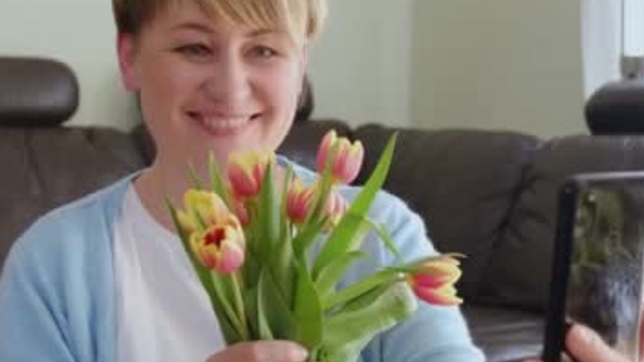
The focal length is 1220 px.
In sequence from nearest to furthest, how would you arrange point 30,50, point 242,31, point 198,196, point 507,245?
point 198,196, point 242,31, point 507,245, point 30,50

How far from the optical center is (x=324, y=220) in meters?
0.78

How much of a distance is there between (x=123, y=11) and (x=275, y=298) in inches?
17.0

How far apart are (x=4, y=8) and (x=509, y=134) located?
1.55 m

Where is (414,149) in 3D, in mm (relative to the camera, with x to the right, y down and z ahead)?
(268, -93, 3550)

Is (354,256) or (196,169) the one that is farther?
(196,169)

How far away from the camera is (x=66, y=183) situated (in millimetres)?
3417

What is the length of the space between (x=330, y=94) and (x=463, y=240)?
1.29 m

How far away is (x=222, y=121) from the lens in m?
1.05

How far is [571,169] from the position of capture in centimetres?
301

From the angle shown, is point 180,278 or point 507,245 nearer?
point 180,278

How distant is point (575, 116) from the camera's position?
3756mm

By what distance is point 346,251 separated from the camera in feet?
2.60

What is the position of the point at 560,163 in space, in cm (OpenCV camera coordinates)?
(60, -4, 306)

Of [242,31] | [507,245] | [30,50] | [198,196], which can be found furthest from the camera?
[30,50]

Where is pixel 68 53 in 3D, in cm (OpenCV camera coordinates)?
(-78, -39, 384)

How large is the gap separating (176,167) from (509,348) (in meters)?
1.62

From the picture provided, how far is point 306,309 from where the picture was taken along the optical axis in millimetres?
758

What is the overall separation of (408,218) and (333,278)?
343 mm

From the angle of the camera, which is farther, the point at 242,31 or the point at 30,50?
the point at 30,50

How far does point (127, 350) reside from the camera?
3.50ft

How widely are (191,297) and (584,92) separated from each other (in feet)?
9.00

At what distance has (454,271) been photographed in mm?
748
